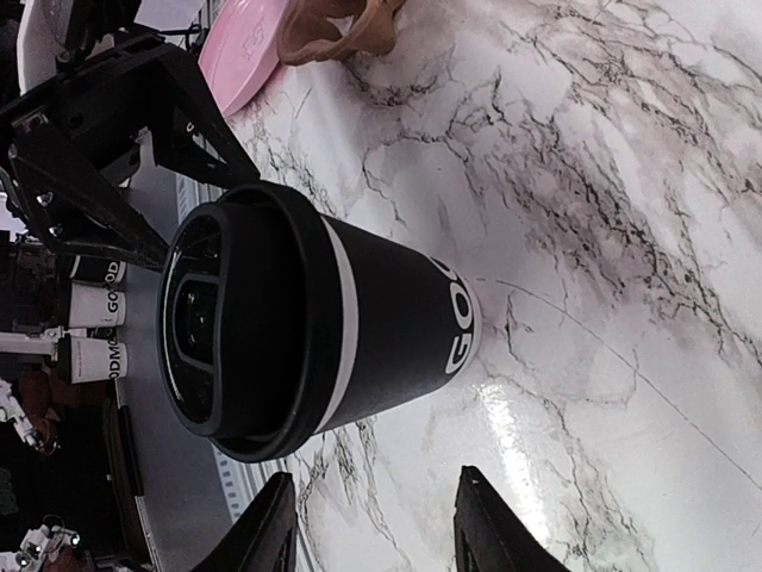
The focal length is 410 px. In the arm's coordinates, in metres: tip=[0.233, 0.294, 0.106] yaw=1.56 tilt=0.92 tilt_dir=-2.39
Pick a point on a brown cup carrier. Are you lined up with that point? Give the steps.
Brown cup carrier: at (305, 48)
Spot straight below the gripper: (522, 424)
Offset right in the image ≈ -0.096 m
Offset up in the image ≈ 0.217 m
Image right, in the arm's axes = (cos(yaw), sin(yaw)) = (cos(1.56), sin(1.56)) = (0.011, 1.000)
Image up, in the arm's axes = (-sin(yaw), cos(yaw)) = (-1.000, 0.011)
Move = offset right × image right + offset up × image up = -0.096 × (0.011, 1.000) + 0.217 × (-1.000, 0.011) = (-0.218, -0.094) m
Goal = tip + move = (0.233, 0.294) + (-0.218, -0.094) = (0.015, 0.200) m
Length of the move = √((-0.218)² + (-0.094)²) = 0.237 m
Lined up (within 0.02 m)? 0.237 ≥ 0.02, so no
